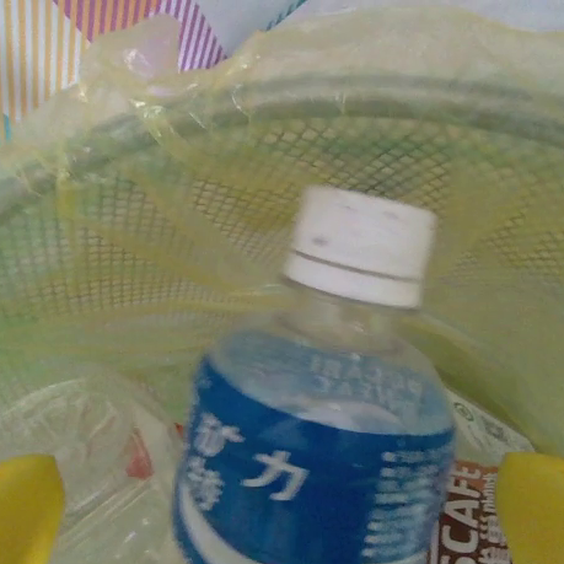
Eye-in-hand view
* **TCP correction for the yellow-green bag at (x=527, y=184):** 1.9 inches right; 2.0 inches up.
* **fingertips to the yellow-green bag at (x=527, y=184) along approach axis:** 1.0 inches.
